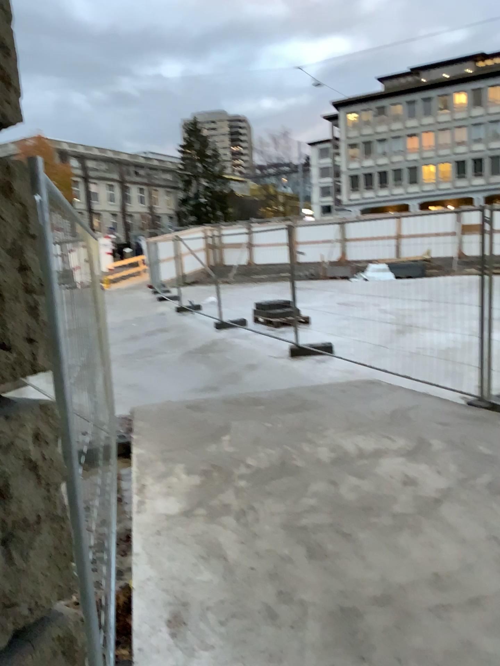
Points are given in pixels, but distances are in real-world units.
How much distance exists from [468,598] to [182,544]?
137 centimetres

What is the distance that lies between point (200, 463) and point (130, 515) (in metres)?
0.86

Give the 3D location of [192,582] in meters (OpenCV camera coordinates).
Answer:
(-0.25, 1.15, 2.46)

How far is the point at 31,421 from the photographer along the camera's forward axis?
44.6 inches

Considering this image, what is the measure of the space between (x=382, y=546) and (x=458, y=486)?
0.90 metres

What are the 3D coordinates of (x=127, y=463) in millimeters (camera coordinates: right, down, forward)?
(-937, 1063, 4270)

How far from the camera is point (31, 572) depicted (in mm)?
1161

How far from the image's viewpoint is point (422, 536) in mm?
2771

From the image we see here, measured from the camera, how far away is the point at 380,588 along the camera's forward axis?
235 centimetres

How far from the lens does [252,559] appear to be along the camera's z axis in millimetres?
2623

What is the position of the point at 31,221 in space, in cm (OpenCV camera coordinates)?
(-44, -21, 112)

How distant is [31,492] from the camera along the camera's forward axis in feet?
3.77

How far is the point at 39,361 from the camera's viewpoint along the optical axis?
1.15m

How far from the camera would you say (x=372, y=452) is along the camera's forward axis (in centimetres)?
402

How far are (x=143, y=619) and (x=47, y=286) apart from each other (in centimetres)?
161

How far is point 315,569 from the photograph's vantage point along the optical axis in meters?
2.51

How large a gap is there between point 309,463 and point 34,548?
2.91 meters
